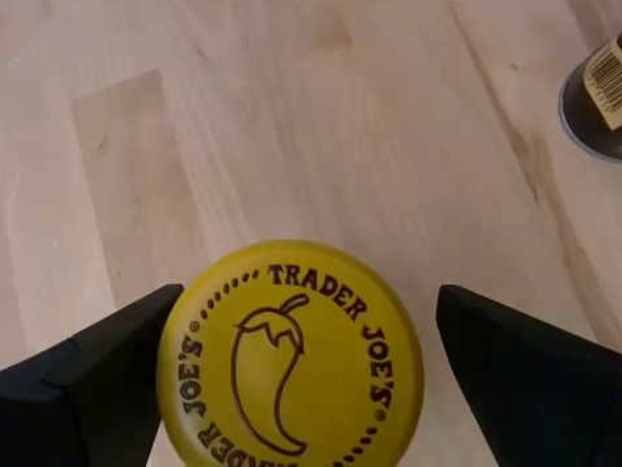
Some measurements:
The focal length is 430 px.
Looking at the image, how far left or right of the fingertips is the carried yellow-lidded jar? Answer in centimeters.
0.7cm left
